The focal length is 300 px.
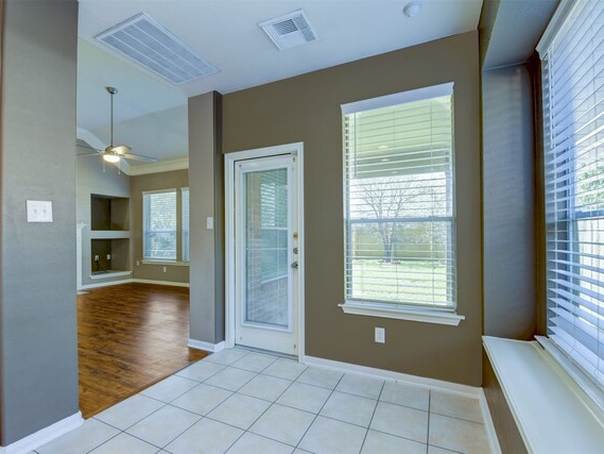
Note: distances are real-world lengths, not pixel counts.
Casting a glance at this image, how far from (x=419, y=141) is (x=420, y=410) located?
6.57ft

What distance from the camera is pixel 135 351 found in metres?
3.10

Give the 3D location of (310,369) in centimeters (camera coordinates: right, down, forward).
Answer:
(7, 130, 272)

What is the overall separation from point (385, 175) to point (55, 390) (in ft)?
9.05

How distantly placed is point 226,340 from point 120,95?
12.3 feet

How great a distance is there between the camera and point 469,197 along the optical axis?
2283mm

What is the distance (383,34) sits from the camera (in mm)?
2308

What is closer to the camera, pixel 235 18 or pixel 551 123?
pixel 551 123

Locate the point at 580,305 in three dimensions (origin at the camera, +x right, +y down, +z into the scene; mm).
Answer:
(1337, 378, 1477)

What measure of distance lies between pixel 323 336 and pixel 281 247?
3.17 ft

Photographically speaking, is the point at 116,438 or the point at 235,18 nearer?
the point at 116,438

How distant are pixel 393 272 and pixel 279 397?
1328 millimetres

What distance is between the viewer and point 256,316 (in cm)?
323

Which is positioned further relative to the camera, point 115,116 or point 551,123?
point 115,116

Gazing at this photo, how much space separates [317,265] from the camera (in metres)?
2.79

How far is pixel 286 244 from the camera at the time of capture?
10.1ft

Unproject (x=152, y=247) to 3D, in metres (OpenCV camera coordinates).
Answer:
(-3.69, 0.50, 7.21)

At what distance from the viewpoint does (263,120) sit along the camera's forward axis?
9.98 ft

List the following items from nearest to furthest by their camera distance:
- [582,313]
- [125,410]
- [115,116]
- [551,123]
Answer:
[582,313], [551,123], [125,410], [115,116]

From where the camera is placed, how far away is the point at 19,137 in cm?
165

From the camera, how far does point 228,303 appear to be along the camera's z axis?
3.23 metres

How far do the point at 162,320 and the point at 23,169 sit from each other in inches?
123

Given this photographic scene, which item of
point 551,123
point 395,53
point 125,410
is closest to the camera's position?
point 551,123
